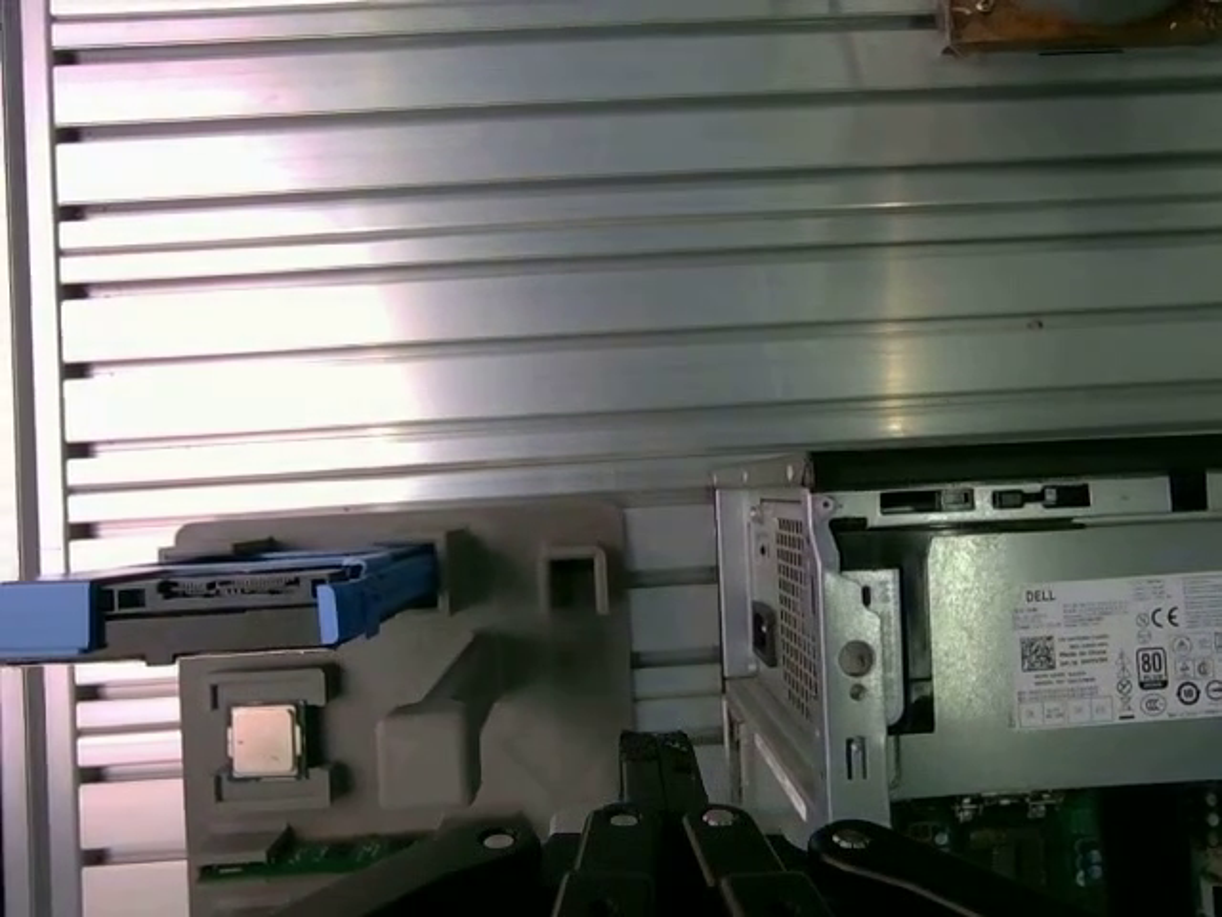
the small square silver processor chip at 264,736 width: 1.3 in
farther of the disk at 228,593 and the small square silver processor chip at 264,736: the small square silver processor chip
